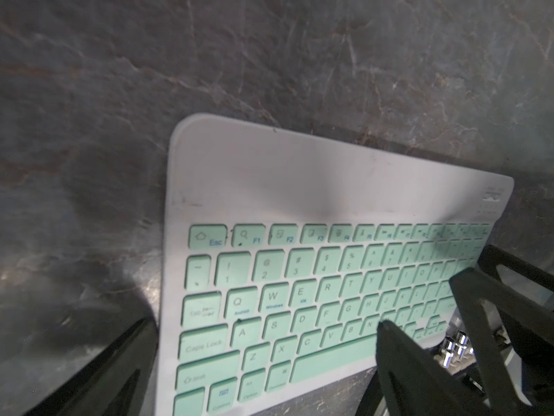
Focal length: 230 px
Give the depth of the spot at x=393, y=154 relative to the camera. 12.3 cm
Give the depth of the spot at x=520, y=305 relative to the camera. 13.0 cm
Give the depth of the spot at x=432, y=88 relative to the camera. 12.3 cm
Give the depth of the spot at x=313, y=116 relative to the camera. 9.8 cm
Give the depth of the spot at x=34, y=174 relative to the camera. 6.2 cm
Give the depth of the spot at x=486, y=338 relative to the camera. 13.7 cm
